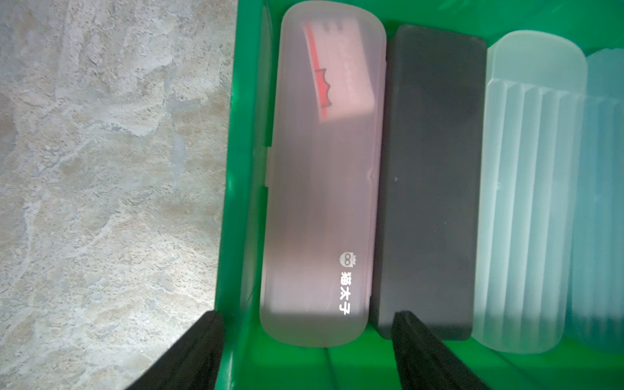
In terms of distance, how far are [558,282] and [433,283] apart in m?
0.099

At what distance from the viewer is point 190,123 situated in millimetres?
159

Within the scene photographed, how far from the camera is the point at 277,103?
0.143m

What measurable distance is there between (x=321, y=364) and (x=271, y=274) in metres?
0.057

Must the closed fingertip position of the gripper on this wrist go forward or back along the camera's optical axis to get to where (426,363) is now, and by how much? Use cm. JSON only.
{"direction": "back", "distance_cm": 2.6}

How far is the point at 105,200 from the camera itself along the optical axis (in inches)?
6.02

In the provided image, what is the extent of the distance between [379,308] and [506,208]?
113 millimetres

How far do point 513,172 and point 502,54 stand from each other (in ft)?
0.258

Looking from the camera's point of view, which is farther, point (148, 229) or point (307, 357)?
point (148, 229)

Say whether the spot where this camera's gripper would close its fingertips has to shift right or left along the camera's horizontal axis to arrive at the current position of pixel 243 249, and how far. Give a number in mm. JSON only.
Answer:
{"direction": "left", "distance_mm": 30}

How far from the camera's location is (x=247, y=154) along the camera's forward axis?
0.100m

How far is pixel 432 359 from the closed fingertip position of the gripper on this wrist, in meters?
0.047

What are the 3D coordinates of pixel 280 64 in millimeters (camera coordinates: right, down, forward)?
(-18, -81, 144)

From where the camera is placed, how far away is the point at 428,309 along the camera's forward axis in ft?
0.470

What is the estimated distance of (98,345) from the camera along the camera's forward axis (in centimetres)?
15.1

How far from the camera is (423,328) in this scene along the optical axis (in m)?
0.081

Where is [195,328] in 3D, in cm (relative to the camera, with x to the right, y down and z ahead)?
(-4.3, 4.7, 8.2)

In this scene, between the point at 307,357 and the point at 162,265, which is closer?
the point at 307,357

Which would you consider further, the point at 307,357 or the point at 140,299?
the point at 140,299

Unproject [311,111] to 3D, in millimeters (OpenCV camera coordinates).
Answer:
(1, -52, 144)

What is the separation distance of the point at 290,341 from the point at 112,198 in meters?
0.153

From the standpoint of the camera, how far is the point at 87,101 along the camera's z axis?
0.153 metres

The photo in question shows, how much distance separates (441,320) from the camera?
5.66 inches

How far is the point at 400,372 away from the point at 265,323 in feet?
0.269

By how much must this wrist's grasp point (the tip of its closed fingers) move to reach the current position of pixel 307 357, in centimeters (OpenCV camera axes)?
(-0.1, 4.1, 3.8)
